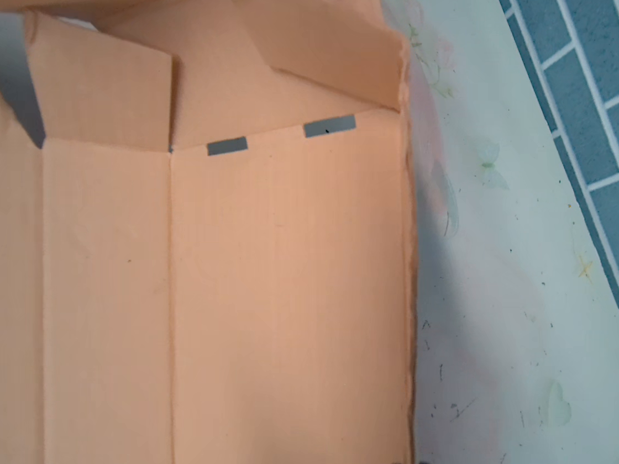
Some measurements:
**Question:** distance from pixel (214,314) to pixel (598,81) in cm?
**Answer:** 38 centimetres

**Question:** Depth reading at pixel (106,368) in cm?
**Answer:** 15 centimetres

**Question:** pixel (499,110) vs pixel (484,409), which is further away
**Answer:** pixel (499,110)

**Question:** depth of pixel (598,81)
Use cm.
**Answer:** 31 centimetres

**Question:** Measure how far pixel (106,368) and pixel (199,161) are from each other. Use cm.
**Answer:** 8 centimetres

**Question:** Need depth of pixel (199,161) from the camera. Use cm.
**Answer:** 16 centimetres

